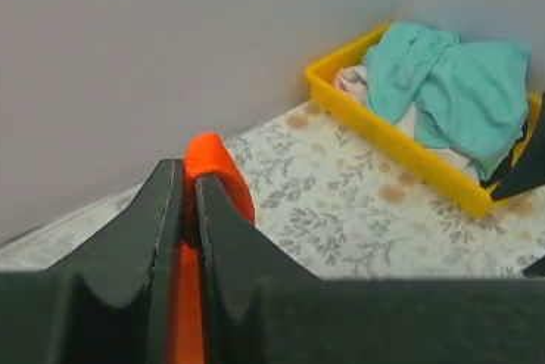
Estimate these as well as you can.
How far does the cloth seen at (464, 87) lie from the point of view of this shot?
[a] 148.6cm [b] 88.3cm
[b] 88.3cm
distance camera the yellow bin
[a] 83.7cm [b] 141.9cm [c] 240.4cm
[a] 83.7cm
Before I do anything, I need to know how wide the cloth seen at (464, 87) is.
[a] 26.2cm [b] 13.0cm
[a] 26.2cm
